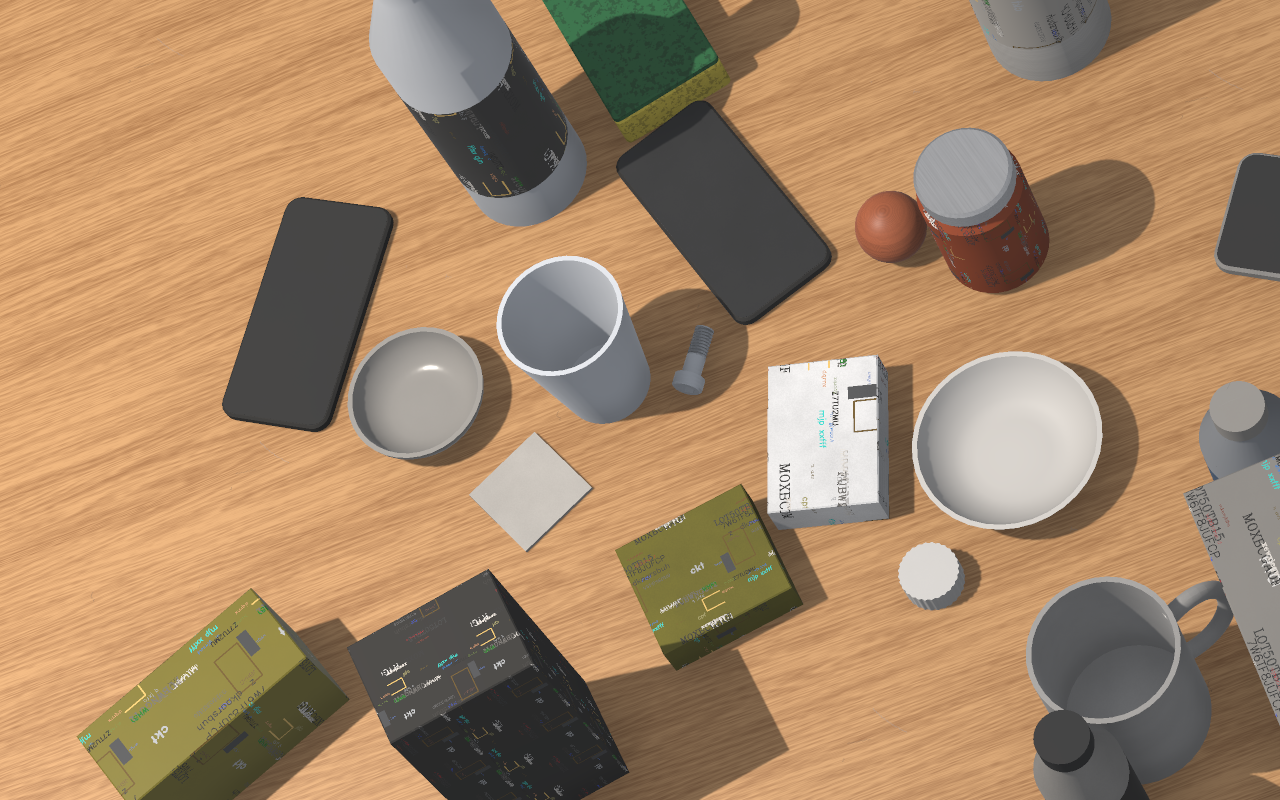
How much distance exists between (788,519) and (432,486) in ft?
0.76

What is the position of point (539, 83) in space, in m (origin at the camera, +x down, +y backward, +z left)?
(-0.189, -2.466, 0.060)

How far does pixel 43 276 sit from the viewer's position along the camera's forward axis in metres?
2.63

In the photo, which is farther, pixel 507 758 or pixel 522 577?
pixel 522 577

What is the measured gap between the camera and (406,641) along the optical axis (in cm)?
224.2

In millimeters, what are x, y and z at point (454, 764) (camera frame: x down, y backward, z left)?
(201, -2271, 102)

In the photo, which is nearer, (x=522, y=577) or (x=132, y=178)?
(x=522, y=577)

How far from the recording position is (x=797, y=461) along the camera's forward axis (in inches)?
94.18

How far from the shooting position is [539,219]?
2536 mm

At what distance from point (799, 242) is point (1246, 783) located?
439 millimetres

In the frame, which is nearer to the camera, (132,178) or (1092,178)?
(1092,178)

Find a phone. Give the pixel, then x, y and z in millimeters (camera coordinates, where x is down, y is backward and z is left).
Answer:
(723,212), at (-114, -2496, -51)

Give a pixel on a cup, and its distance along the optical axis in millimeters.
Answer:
(575, 338), 2475 millimeters

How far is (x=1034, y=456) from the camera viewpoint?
237.6 centimetres

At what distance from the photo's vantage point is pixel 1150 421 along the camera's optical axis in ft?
7.77

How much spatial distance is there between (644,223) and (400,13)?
24.8 cm

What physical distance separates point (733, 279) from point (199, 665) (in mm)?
394

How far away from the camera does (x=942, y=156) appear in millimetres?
2359

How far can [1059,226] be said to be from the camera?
2436 millimetres
